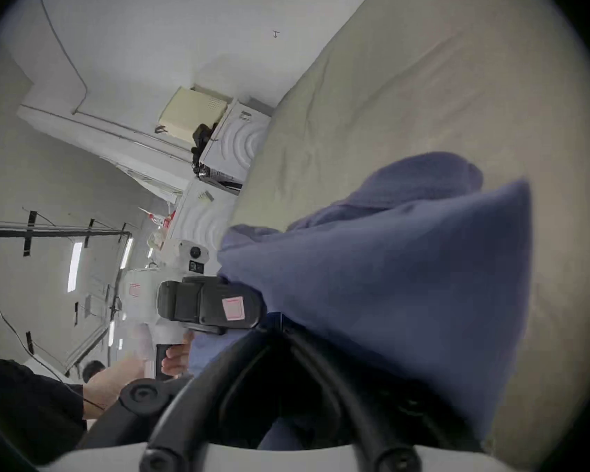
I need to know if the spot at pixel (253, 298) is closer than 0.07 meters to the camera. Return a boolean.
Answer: false
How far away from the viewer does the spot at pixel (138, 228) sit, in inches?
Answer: 171.8 inches
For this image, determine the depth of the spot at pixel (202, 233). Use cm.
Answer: 110.4 centimeters
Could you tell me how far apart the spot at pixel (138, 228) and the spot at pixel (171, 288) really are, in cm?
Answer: 597.7 centimeters
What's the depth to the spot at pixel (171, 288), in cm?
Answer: 15.2 centimeters
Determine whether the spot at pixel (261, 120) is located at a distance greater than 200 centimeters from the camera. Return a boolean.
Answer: false
